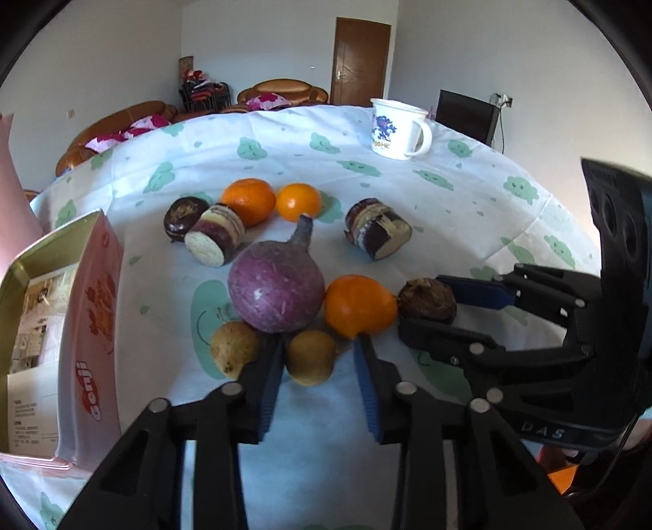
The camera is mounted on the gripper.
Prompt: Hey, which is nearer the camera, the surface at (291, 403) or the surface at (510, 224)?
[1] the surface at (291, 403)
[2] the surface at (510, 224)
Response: 1

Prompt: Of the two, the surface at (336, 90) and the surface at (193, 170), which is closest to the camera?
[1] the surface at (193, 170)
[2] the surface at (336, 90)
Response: 1

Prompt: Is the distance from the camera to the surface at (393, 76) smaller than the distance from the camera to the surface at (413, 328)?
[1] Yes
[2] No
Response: 2

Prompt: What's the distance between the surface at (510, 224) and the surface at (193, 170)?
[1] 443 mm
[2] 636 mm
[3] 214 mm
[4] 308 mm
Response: 1

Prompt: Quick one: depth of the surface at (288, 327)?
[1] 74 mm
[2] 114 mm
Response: 2

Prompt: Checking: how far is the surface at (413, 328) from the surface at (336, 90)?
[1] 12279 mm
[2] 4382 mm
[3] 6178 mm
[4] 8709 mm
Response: 2

